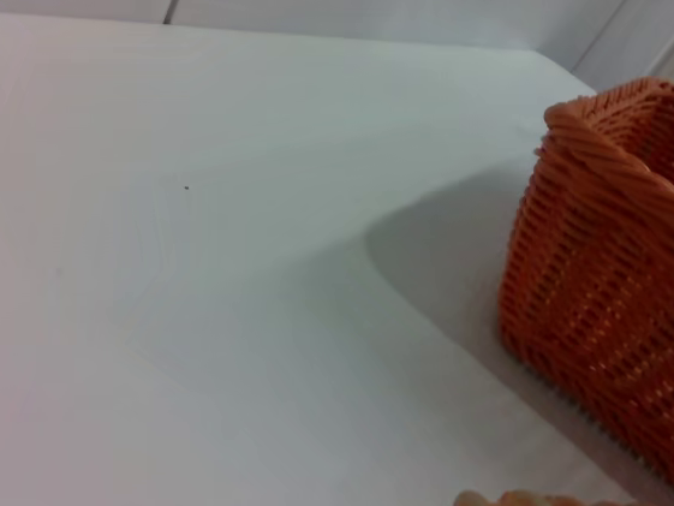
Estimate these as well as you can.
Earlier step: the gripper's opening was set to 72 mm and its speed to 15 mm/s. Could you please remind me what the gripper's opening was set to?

72 mm

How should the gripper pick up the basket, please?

Grip its thick braided rim gently but firmly, and lift slowly to keep it level.

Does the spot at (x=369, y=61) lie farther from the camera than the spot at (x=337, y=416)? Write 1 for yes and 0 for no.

1

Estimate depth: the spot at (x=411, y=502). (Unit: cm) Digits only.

25.9

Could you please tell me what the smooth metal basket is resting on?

The basket is woven, not smooth metal; it's on a white surface.

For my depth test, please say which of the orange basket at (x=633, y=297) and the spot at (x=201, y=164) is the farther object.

spot at (x=201, y=164)

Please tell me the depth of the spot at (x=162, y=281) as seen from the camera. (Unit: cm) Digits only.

28.3

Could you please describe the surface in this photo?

It is a smooth, plain white surface, like a tabletop.

